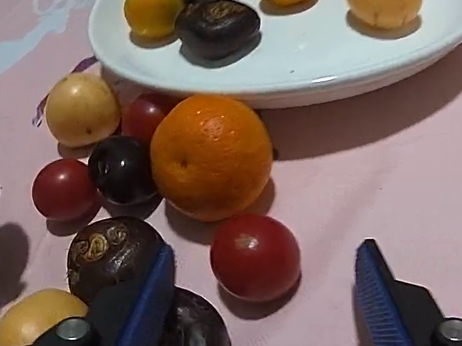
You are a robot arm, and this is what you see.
> Measured horizontally, which is nearer the left border of the photo: the red fruit located at (254, 252) or the dark purple fruit located at (119, 163)?
the dark purple fruit
> With a gradient filter shading the lower part of the frame, which of the dark purple fruit located at (119, 163) or the red fruit located at (254, 252) receives heavier shading?
the red fruit
> If the photo is revealed on screen with a downward wipe, which of the red fruit located at (254, 252) or the dark purple fruit located at (119, 163) shows up first?
the dark purple fruit
> After a 90-degree counterclockwise rotation of the image, is the dark purple fruit located at (119, 163) positioned below or above the red fruit located at (254, 252)?
below
